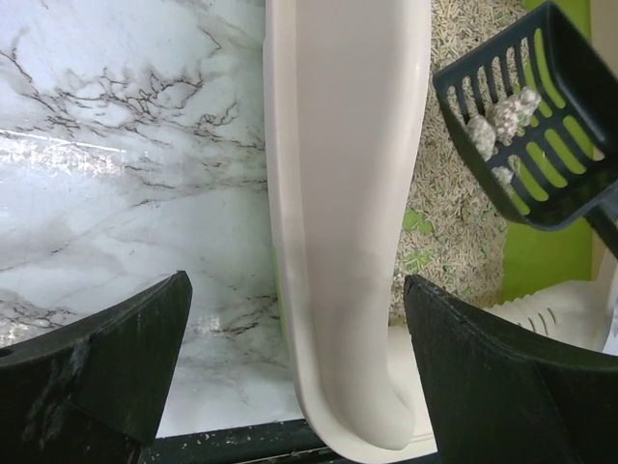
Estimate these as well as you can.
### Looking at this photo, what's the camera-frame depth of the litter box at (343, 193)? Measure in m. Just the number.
0.15

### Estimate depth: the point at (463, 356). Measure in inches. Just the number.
4

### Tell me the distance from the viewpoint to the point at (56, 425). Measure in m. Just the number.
0.07

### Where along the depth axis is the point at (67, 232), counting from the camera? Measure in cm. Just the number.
21

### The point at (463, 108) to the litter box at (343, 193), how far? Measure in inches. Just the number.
5

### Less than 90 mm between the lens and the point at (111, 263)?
no

